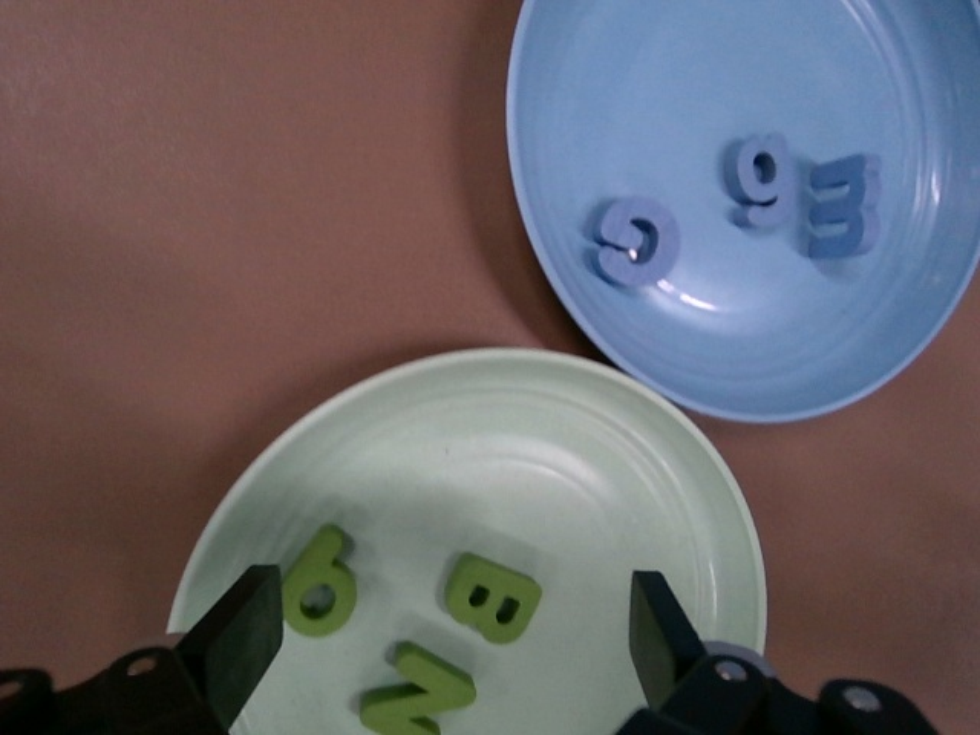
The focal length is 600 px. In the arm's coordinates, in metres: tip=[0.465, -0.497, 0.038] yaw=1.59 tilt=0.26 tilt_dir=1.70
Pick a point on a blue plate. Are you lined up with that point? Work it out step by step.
Blue plate: pixel (631, 92)
Spot straight below the gripper: (433, 548)
Error right in the image ≈ 0.075 m
Error up in the image ≈ 0.159 m
Image right, in the arm's axes = (cos(yaw), sin(yaw)) = (cos(1.59), sin(1.59)) = (-0.019, 1.000)
Image up, in the arm's axes = (-sin(yaw), cos(yaw)) = (-1.000, -0.019)
Move = error right · image right + error up · image up = 0.075 · (-0.019, 1.000) + 0.159 · (-1.000, -0.019) = (-0.160, 0.072) m
Goal = tip + move = (0.465, -0.497) + (-0.160, 0.072) = (0.305, -0.425) m
Length of the move = √((-0.160)² + 0.072²) = 0.175 m
Lined up (within 0.02 m)? 0.175 ≥ 0.02, so no
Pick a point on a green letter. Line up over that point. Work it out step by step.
Green letter: pixel (492, 597)
Spot straight below the gripper: (433, 548)
Error right in the image ≈ 0.019 m
Error up in the image ≈ -0.016 m
Image right, in the arm's axes = (cos(yaw), sin(yaw)) = (cos(1.59), sin(1.59)) = (-0.019, 1.000)
Image up, in the arm's axes = (-sin(yaw), cos(yaw)) = (-1.000, -0.019)
Move = error right · image right + error up · image up = 0.019 · (-0.019, 1.000) + (-0.016) · (-1.000, -0.019) = (0.016, 0.019) m
Goal = tip + move = (0.465, -0.497) + (0.016, 0.019) = (0.481, -0.478) m
Length of the move = √(0.016² + 0.019²) = 0.025 m
Already lined up (within 0.02 m)? 0.025 ≥ 0.02, so no
